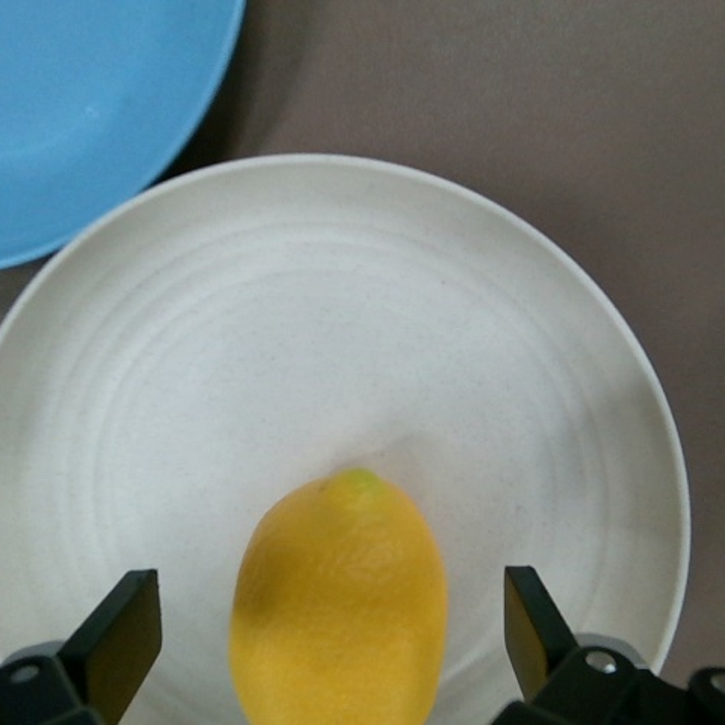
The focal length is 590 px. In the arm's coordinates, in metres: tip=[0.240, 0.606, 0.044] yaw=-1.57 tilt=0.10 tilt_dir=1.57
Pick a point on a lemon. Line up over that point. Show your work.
Lemon: pixel (339, 626)
Where the gripper would land: (332, 577)
Offset right in the image: about 0.006 m
Offset up in the image: about 0.001 m
Image right, in the arm's axes = (cos(yaw), sin(yaw)) = (cos(-1.57), sin(-1.57)) = (0.001, -1.000)
Image up, in the arm's axes = (-sin(yaw), cos(yaw)) = (1.000, 0.001)
Move = offset right * image right + offset up * image up = 0.006 * (0.001, -1.000) + 0.001 * (1.000, 0.001) = (0.001, -0.006) m
New position = tip + move = (0.240, 0.606) + (0.001, -0.006) = (0.241, 0.600) m
Distance to move = sqrt(0.001^2 + (-0.006)^2) = 0.006 m
Lined up before the move (within 0.02 m)? 0.006 < 0.02, so yes
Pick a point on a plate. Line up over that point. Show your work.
Plate: pixel (278, 320)
Where the gripper would land: (332, 577)
Offset right in the image: about -0.020 m
Offset up in the image: about 0.071 m
Image right, in the arm's axes = (cos(yaw), sin(yaw)) = (cos(-1.57), sin(-1.57)) = (0.001, -1.000)
Image up, in the arm's axes = (-sin(yaw), cos(yaw)) = (1.000, 0.001)
Move = offset right * image right + offset up * image up = -0.020 * (0.001, -1.000) + 0.071 * (1.000, 0.001) = (0.071, 0.020) m
New position = tip + move = (0.240, 0.606) + (0.071, 0.020) = (0.311, 0.626) m
Distance to move = sqrt(0.071^2 + 0.020^2) = 0.074 m
Lined up before the move (within 0.02 m)? 0.074 >= 0.02, so no
